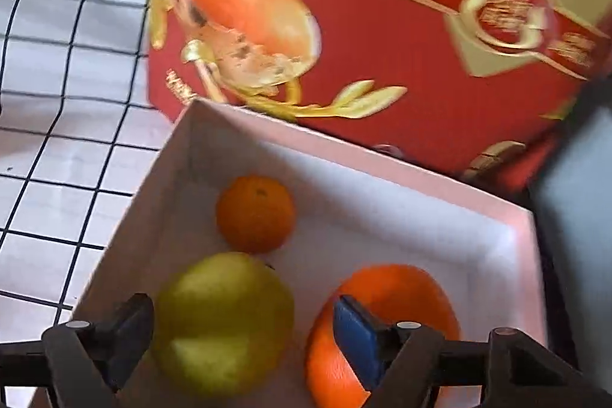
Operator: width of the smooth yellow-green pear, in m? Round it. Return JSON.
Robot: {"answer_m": 0.06}
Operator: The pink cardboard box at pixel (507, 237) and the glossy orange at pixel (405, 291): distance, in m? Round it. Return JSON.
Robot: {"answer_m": 0.10}
